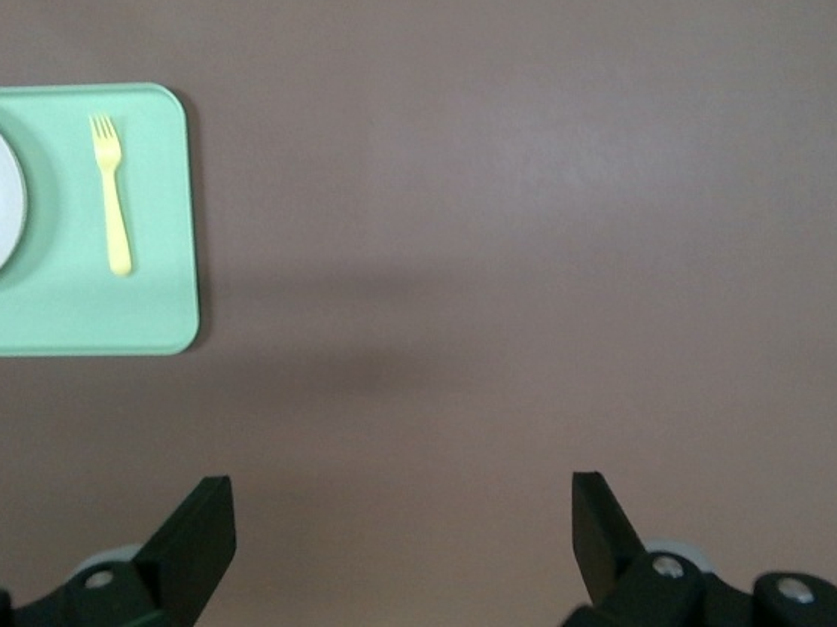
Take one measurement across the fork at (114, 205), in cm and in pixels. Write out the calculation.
Physical size ≈ 15.7 cm
Edge pixels: (103, 115), (124, 274)
Size in pixels = √((124 - 103)² + (274 - 115)²) = 160 px
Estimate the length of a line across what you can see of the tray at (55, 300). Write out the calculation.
Physical size ≈ 26.7 cm
Edge pixels: (77, 87), (80, 354)
Size in pixels = √((80 - 77)² + (354 - 87)²) = 267 px
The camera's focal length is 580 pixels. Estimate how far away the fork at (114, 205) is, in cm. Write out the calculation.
Distance from the camera = focal length · physical size / size in pixels = 580 · 15.7 / 160 = 56.9 cm
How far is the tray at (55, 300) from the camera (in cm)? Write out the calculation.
Distance from the camera = focal length · physical size / size in pixels = 580 · 26.7 / 267 = 58.0 cm
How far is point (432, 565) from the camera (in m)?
0.601
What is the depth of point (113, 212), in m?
0.568
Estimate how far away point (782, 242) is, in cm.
54.8
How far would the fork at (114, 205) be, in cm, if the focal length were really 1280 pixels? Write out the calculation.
Distance from the camera = focal length · physical size / size in pixels = 1280 · 15.7 / 160 = 125.6 cm
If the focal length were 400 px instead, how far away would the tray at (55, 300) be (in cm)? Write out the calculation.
Distance from the camera = focal length · physical size / size in pixels = 400 · 26.7 / 267 = 40.0 cm
